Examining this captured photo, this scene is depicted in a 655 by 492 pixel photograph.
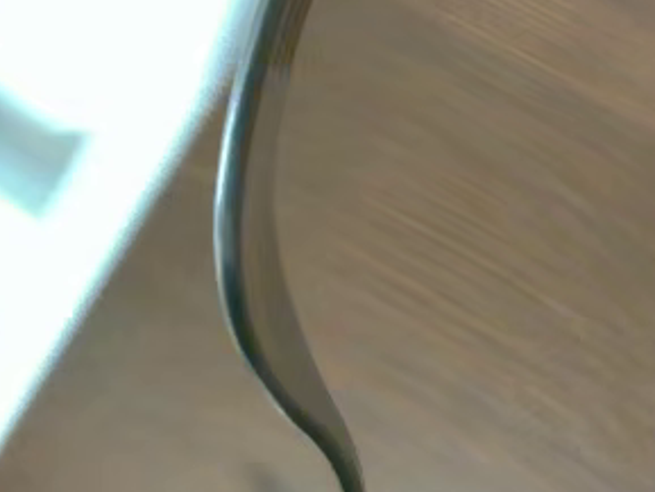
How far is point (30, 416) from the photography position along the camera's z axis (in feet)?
0.923

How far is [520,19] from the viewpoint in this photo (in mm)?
282

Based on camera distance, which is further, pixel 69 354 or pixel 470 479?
pixel 69 354

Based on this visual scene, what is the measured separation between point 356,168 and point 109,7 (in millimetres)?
116

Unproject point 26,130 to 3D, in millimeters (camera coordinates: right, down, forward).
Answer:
(-117, -45, 293)

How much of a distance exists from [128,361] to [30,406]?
0.138ft

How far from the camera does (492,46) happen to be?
0.927 feet

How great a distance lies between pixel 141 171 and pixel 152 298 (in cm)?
6.2

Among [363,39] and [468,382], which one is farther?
[363,39]

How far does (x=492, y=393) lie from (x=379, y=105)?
0.116 meters

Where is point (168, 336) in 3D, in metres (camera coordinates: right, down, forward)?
(-0.059, 0.034, 0.279)

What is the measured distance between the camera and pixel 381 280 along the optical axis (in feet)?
0.899

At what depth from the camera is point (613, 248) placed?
10.54 inches

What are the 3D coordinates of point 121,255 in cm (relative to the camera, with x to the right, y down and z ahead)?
(-7.8, 0.4, 28.4)

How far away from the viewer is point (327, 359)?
0.891 feet

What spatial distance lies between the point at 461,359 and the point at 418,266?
38mm

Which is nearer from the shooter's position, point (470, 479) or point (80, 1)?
point (470, 479)

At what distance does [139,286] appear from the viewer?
11.10 inches

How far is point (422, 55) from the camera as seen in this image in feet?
0.933

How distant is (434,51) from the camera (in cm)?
28.4

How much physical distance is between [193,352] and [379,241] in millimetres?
81
